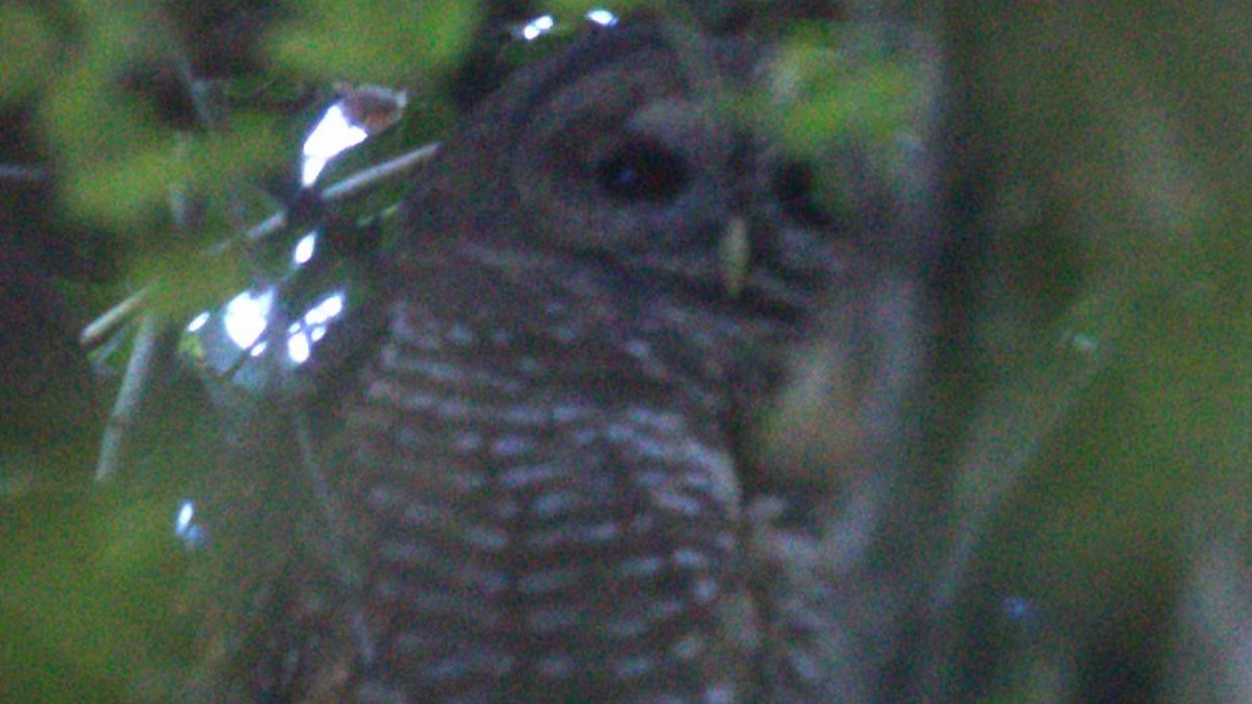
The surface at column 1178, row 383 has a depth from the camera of 3.6ft.
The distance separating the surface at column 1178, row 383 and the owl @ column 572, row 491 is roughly 2.2ft.
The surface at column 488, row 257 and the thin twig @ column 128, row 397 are 0.5ft apart.
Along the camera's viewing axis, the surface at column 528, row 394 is 6.0ft out.
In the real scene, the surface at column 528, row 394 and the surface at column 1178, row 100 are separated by 2.6ft, point to point.
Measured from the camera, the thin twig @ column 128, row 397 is 6.1ft away.
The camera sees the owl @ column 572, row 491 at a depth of 5.8ft.
